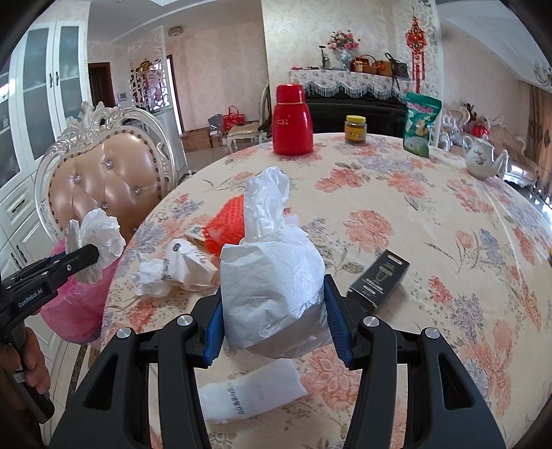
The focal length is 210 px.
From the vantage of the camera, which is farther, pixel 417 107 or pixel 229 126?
pixel 229 126

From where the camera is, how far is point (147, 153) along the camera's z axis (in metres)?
0.53

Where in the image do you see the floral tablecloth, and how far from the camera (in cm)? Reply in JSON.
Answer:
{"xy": [414, 225], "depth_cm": 33.8}

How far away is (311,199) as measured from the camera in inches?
16.82

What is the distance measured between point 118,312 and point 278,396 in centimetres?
25.0

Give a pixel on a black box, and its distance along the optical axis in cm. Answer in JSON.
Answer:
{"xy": [380, 276], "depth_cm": 21.2}

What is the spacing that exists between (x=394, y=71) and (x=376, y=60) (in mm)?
261

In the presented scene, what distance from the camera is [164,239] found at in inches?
14.13

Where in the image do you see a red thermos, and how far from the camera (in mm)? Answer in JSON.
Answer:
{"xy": [292, 121], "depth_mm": 591}

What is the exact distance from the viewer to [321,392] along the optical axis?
154 mm

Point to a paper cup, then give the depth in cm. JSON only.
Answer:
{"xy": [190, 259], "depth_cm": 25.3}

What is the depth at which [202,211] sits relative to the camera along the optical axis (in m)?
0.42

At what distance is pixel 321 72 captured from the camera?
6.056 feet

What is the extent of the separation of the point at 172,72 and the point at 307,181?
4.21 m

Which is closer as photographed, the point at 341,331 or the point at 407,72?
the point at 341,331

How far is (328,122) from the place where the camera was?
6.875ft

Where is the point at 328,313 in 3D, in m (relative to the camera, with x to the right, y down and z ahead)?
(0.025, 0.042, 0.098)

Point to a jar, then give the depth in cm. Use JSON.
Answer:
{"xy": [355, 130], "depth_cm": 70.1}

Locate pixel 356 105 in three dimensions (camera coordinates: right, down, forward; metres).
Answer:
(0.877, -1.358, 1.947)

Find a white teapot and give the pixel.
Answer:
[481,159]

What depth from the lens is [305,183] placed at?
48.5 centimetres

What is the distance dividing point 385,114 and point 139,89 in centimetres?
354.8

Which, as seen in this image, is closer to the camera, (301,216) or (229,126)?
(301,216)
